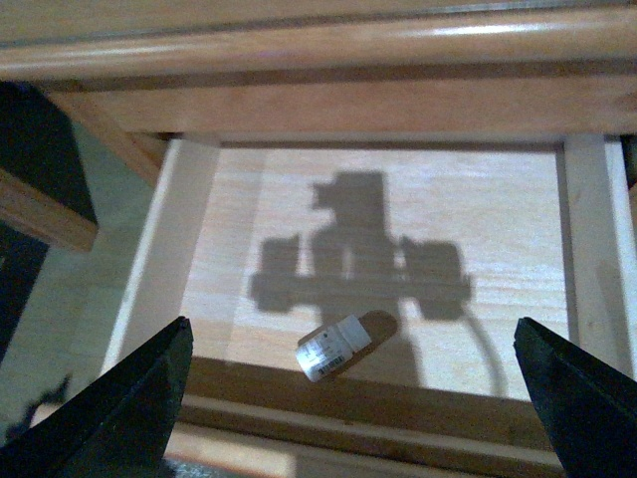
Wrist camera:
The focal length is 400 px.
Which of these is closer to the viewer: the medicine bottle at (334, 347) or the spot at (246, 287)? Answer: medicine bottle at (334, 347)
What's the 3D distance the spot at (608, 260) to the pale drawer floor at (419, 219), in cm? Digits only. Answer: 13.7
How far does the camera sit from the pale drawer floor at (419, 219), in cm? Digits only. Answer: 34.0
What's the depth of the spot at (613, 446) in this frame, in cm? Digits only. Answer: 7.2
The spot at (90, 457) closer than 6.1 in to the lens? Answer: yep
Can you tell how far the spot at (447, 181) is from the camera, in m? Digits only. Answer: 0.344
